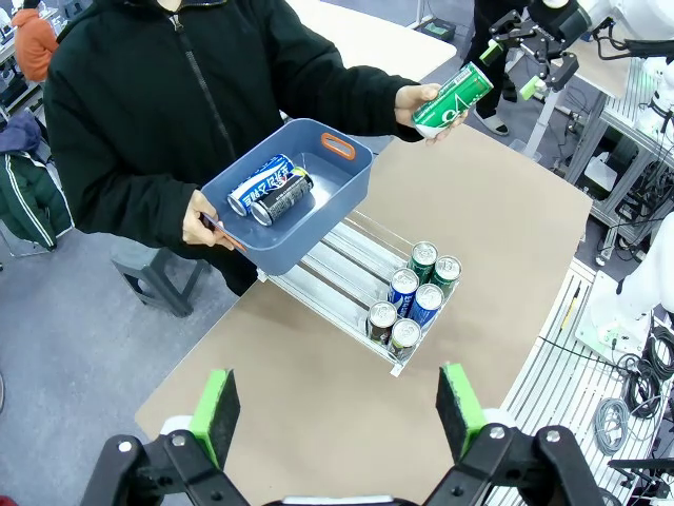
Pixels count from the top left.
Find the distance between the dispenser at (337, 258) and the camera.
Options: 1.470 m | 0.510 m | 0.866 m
0.866 m
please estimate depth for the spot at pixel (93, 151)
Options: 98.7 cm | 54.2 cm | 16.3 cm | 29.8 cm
54.2 cm
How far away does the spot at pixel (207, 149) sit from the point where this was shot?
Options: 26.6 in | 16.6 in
26.6 in
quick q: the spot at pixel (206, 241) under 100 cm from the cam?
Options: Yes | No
Yes
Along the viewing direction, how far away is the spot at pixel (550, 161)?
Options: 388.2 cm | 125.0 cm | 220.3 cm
220.3 cm
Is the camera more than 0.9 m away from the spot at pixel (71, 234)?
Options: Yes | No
Yes
